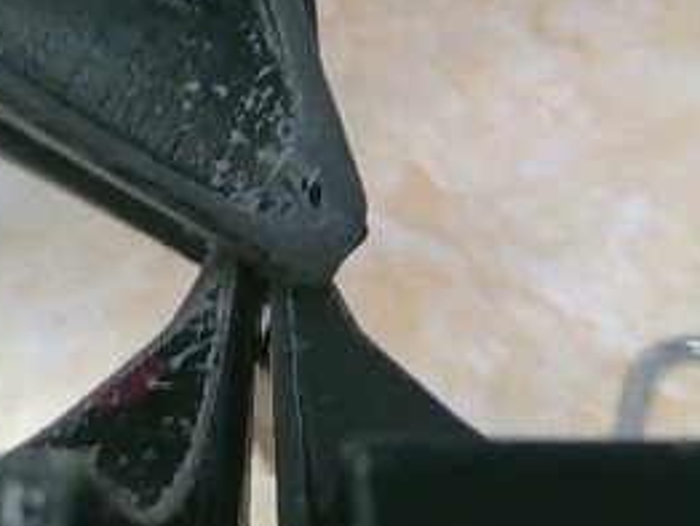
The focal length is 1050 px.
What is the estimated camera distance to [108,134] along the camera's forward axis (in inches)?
4.53

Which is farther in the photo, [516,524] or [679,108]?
[679,108]

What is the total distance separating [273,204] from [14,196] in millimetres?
323

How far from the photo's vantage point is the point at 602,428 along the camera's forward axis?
344mm

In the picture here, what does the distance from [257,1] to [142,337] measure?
0.267 meters

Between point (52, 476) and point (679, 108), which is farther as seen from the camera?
point (679, 108)

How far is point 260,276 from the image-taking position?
0.128m

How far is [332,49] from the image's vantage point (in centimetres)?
45.6

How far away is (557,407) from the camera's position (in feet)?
1.145

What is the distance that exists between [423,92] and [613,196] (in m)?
0.091

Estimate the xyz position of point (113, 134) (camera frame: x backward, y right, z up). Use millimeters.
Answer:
(-116, -27, 14)

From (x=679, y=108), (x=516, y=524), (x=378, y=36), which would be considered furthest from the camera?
(x=378, y=36)

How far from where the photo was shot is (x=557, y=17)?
460 millimetres

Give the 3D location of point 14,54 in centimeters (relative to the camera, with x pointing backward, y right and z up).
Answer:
(-11.4, -3.8, 2.3)

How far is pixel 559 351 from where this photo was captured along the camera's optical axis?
1.187 ft

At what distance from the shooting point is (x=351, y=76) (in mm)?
446

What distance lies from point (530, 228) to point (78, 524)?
366mm

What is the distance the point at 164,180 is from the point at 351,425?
0.143ft

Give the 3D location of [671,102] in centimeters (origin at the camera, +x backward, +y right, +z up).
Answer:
(-42.5, 13.0, 6.5)

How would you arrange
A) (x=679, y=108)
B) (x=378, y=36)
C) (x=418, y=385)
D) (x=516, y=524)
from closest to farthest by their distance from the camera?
(x=516, y=524)
(x=418, y=385)
(x=679, y=108)
(x=378, y=36)

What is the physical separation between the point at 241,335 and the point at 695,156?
336 mm

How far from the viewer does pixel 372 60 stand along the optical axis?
451 mm
